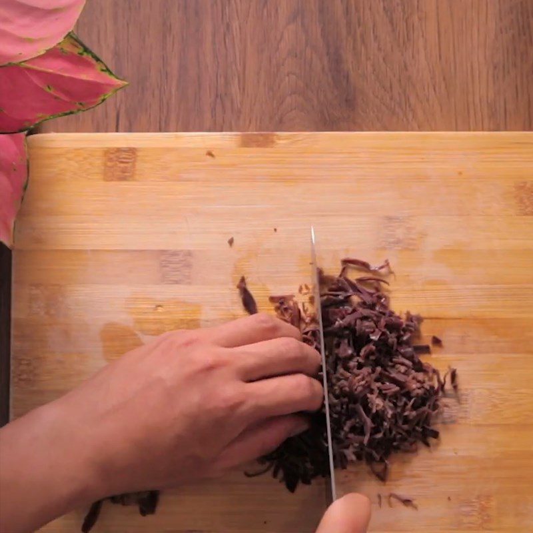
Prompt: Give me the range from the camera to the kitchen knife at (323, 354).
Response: 56.0cm.

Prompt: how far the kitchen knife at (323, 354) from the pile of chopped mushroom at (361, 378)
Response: 2.8cm.

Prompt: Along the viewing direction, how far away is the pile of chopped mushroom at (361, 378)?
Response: 56.1cm.

